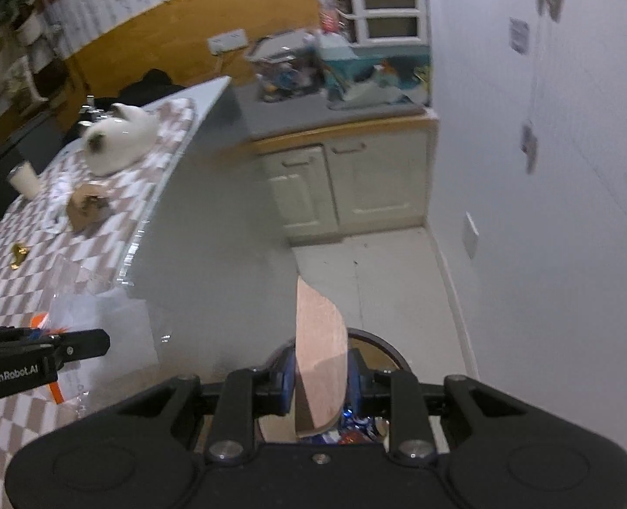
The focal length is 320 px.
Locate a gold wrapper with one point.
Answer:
[19,253]

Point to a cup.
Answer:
[23, 177]

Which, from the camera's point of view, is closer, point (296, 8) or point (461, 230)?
point (461, 230)

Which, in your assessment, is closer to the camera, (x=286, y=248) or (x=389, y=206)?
(x=286, y=248)

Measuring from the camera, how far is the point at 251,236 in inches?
30.97

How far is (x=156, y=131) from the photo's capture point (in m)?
0.546

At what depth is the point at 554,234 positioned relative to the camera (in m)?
0.397

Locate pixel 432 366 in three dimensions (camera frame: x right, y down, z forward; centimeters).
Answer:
(37.0, 34.7, 91.5)

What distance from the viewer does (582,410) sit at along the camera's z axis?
0.310 m

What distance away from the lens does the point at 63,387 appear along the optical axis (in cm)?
22.6

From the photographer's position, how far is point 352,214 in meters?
1.225

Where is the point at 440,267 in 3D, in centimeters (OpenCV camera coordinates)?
(46.0, 4.2, 110.8)

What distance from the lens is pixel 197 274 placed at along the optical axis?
1.643 ft

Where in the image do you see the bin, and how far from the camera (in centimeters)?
(382, 344), 46.5 centimeters

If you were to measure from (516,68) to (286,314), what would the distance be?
86.5 centimetres

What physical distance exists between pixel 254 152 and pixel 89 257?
0.642 m

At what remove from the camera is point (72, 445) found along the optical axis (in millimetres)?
43

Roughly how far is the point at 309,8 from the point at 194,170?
1.080m

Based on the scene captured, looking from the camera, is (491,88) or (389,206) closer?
(491,88)

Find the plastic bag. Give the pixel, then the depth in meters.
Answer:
(99,318), 0.280 meters

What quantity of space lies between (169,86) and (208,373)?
117.6cm
